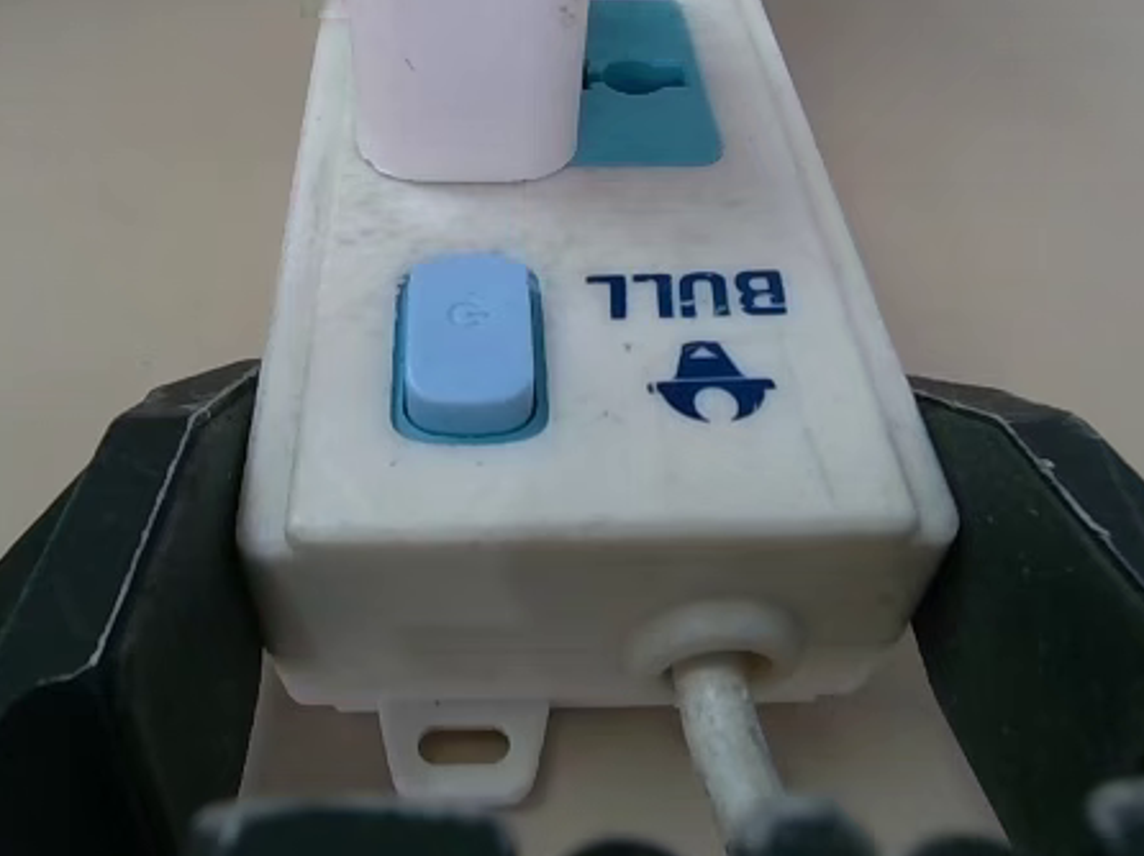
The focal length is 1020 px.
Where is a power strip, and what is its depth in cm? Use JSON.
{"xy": [724, 485], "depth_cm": 7.9}
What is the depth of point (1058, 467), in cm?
7.2
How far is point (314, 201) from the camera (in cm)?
10.3
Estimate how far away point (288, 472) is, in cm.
8.0
